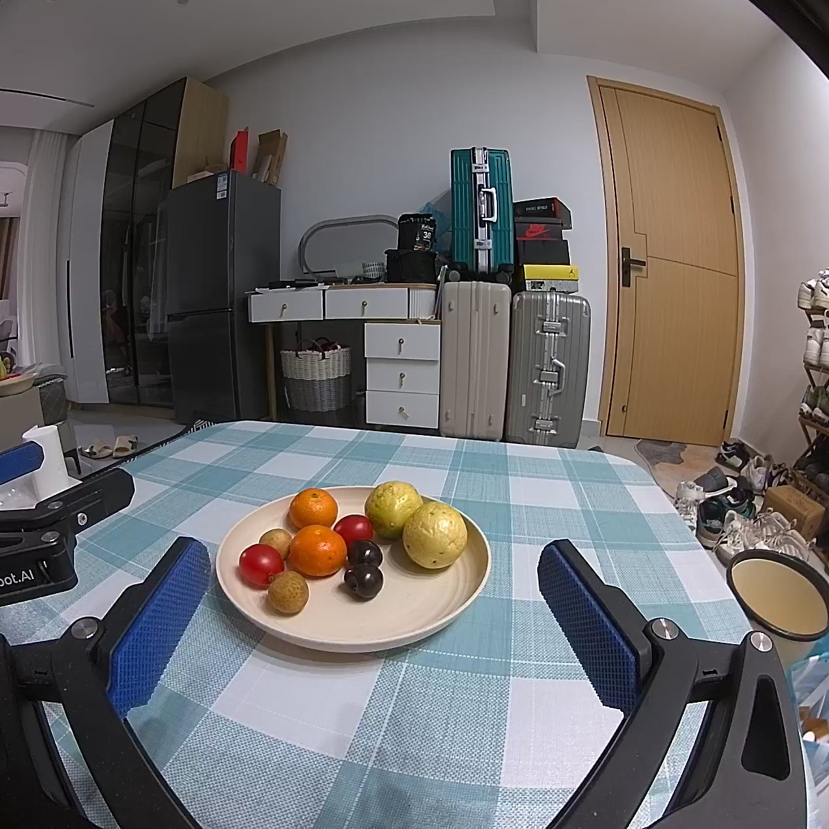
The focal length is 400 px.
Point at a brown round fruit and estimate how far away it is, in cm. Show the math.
Location: (288, 589)
Opposite edges: (270, 583), (307, 601)
Apparent span = √((307 − 270)² + (601 − 583)²) = 41 px
True span ≈ 2.4 cm
Depth = focal length × true span / apparent span = 400 × 2.4 / 41 = 23.4 cm
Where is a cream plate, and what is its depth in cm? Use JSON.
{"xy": [419, 601], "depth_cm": 24.3}
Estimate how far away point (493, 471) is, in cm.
45.8
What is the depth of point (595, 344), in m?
2.035
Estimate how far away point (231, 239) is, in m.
1.895
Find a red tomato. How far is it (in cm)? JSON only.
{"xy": [259, 562], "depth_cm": 24.6}
